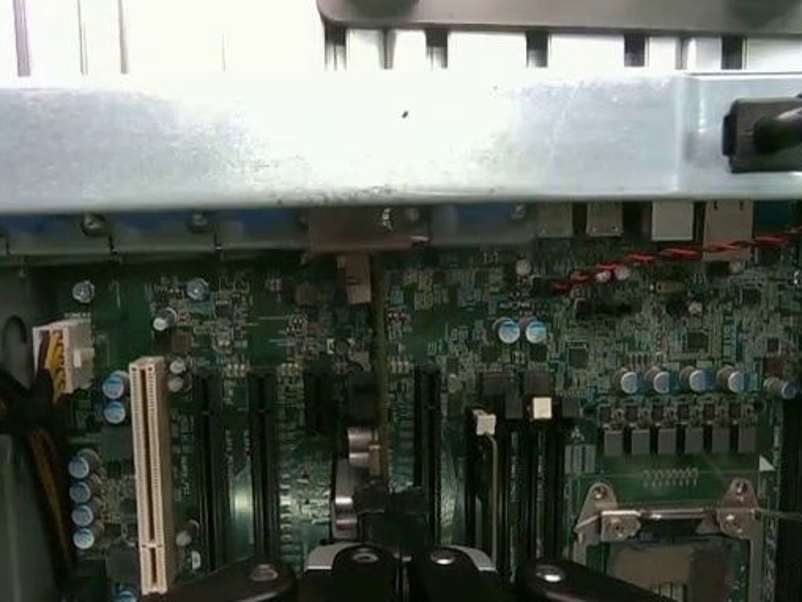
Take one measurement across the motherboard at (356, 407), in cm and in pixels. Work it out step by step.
Real span: about 27.4 cm
Edge pixels: (70, 397), (785, 422)
Apparent span = sqrt((785 - 70)^2 + (422 - 397)^2) = 715 px
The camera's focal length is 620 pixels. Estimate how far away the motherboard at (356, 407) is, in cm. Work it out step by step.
Depth = focal length * real span / apparent span = 620 * 27.4 / 715 = 23.8 cm
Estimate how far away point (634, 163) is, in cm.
7.9
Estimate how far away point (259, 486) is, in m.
0.235
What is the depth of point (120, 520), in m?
0.234
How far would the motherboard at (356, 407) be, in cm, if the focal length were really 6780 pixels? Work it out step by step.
Depth = focal length * real span / apparent span = 6780 * 27.4 / 715 = 259.8 cm
